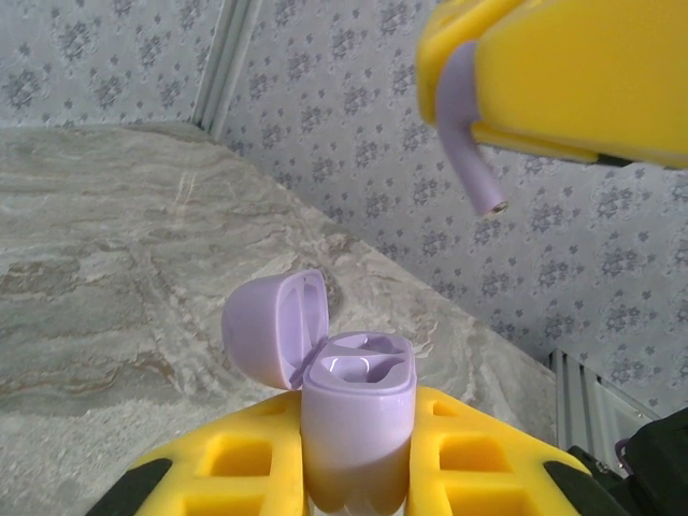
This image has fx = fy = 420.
Query: Does the gap between the lens and the surface at (132, 348) exceed 18 centimeters? True or false?
Result: true
Query: From the camera, how far is the charging case near (358, 414)? (in cm) Digits only.
Result: 6.2
Query: Is the surface at (160, 474) nearer the camera than the surface at (213, 52), or is it the reverse?
Result: surface at (160, 474)
Query: How far into the scene is the surface at (439, 117), counting from the camera? (in cm) Digits only.
Result: 8.4
